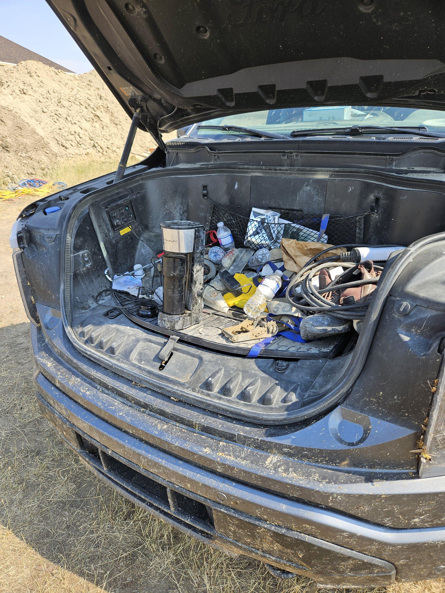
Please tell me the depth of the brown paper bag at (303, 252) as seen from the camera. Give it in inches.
69.6 in
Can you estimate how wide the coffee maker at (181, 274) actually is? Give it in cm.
13.7 cm
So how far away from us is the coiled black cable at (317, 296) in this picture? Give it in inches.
56.8 in
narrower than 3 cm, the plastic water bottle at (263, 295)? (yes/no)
No
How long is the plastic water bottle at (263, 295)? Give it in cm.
20.5 cm
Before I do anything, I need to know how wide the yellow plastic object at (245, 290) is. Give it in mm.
131 mm
